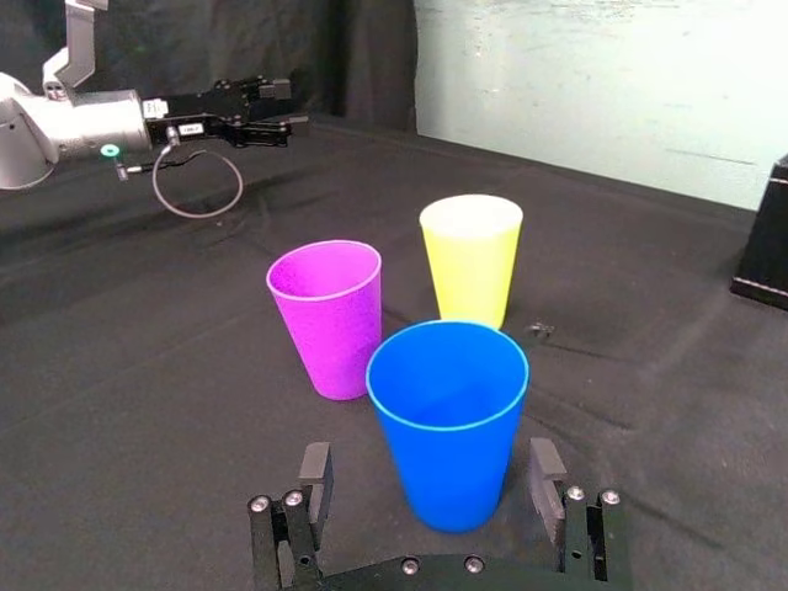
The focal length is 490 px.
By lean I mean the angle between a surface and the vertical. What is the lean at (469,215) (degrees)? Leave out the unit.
59
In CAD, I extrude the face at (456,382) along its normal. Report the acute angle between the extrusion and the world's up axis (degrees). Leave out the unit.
84
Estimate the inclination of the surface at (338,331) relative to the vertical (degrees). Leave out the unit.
8
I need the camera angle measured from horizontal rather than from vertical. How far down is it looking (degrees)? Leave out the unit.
34
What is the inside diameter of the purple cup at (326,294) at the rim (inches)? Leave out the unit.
2.3
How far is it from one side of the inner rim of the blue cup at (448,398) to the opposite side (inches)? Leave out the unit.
2.4
